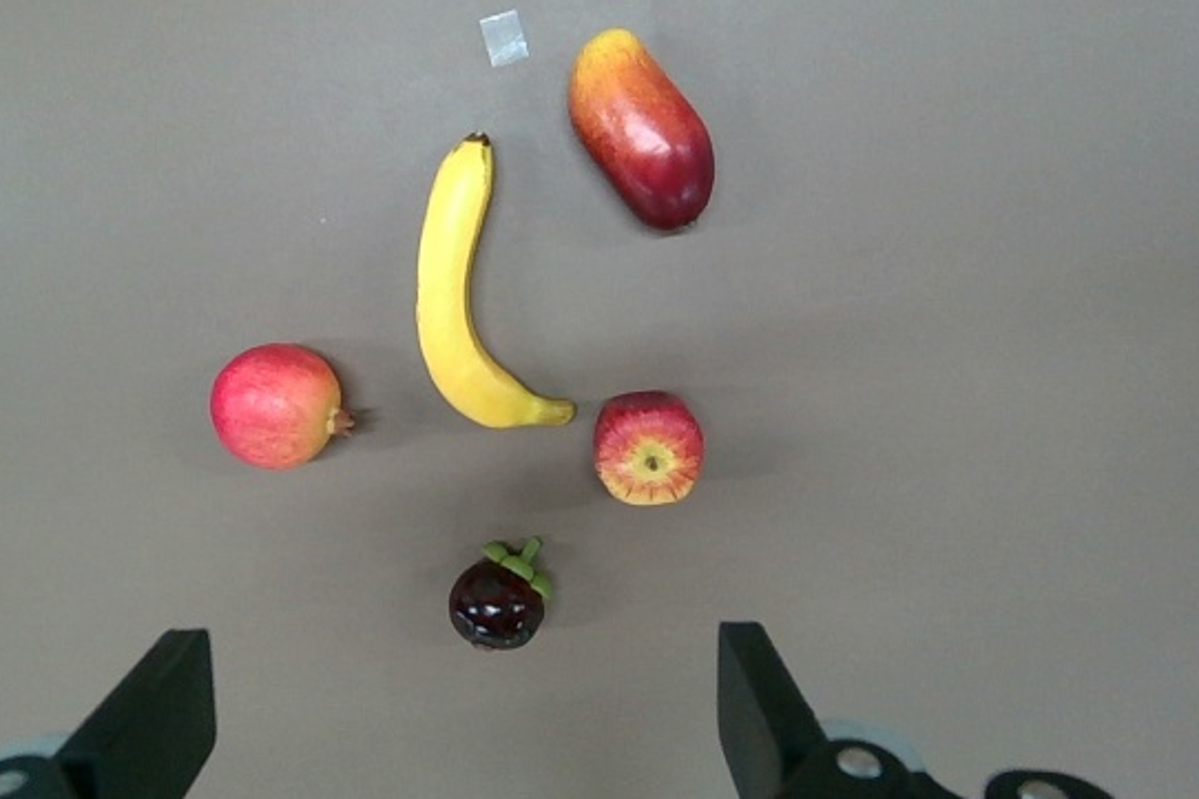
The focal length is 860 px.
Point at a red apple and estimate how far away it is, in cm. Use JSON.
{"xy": [647, 439], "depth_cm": 50.4}
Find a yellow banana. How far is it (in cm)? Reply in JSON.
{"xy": [476, 384], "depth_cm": 53.2}
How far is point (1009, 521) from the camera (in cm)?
56.4
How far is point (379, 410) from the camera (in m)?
0.572
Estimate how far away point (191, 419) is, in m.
0.579
